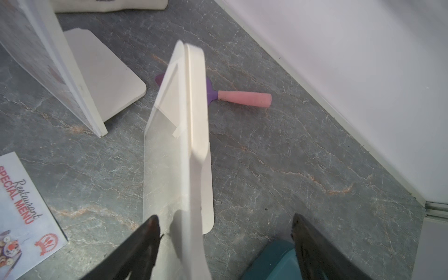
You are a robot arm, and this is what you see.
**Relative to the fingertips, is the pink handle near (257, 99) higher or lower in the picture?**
higher

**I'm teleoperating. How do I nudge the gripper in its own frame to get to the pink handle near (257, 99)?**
right: 0.058 m, up: 0.014 m, forward: 0.229 m

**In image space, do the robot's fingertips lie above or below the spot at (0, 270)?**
above

